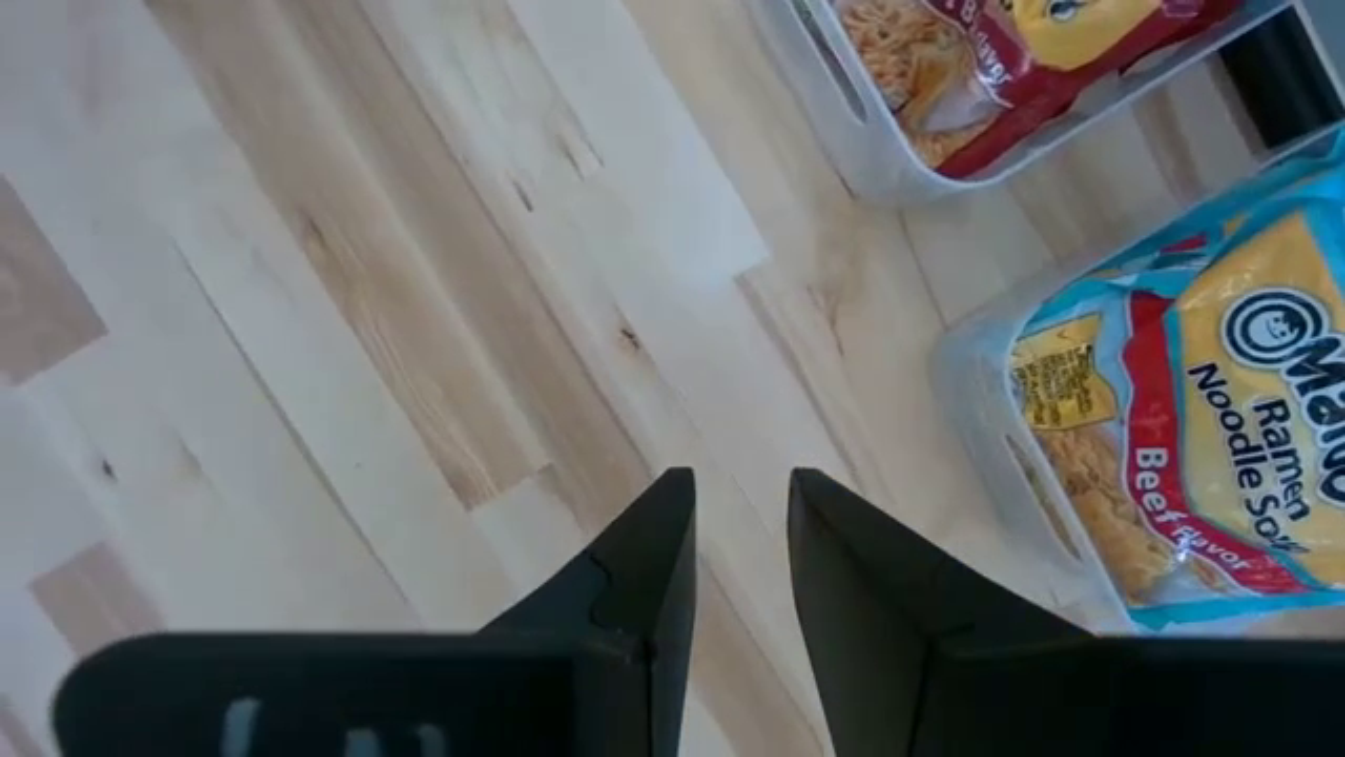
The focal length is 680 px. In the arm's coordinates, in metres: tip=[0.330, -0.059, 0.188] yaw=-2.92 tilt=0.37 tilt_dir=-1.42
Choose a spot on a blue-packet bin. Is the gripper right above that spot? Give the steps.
Blue-packet bin: pixel (1177, 421)
Going straight down, the gripper lands at: (693, 428)
Gap right in the image ≈ 0.150 m
Gap up in the image ≈ 0.008 m
Image right, in the arm's axes = (cos(yaw), sin(yaw)) = (cos(-2.92), sin(-2.92)) = (-0.976, -0.220)
Image up, in the arm's axes = (-sin(yaw), cos(yaw)) = (0.220, -0.976)
Move = gap right × image right + gap up × image up = 0.150 × (-0.976, -0.220) + 0.008 × (0.220, -0.976) = (-0.145, -0.041) m
Goal = tip + move = (0.330, -0.059) + (-0.145, -0.041) = (0.185, -0.100) m
Distance to move = √((-0.145)² + (-0.041)²) = 0.151 m
Lined up (within 0.02 m)? 0.151 ≥ 0.02, so no
